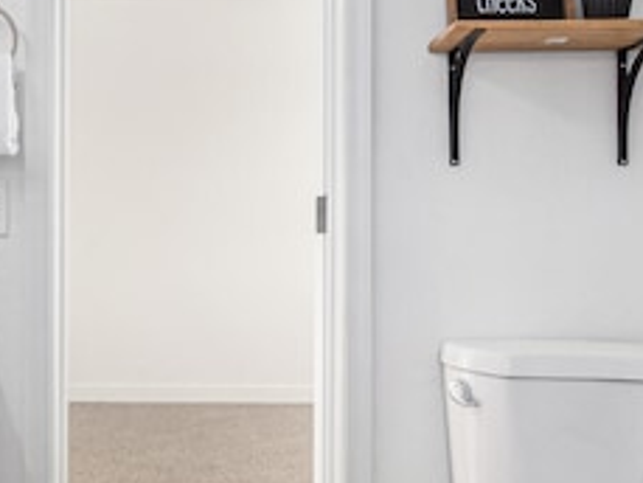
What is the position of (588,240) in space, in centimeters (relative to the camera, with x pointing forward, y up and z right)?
(205, 1, 53)

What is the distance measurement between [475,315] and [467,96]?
1.49ft

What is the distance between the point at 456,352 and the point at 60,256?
835 mm

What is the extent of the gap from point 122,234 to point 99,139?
1.87 feet

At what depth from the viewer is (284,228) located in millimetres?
5249

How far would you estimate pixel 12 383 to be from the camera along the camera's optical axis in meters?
1.82

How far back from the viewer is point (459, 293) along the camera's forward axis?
6.55 ft

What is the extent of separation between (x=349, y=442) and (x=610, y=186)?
76 cm

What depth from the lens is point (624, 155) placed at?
2.03 m

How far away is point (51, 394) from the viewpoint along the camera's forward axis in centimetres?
185

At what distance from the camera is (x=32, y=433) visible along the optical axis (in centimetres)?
183

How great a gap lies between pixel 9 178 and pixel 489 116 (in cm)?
101

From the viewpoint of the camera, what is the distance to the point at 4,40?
1.79 m

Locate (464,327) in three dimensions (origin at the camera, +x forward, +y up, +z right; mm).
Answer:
(1996, -174, 276)

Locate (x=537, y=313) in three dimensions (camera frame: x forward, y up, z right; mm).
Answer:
(2029, -144, 424)

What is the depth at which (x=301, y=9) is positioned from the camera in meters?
5.22

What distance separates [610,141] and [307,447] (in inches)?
103

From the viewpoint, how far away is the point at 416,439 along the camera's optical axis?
6.54 ft
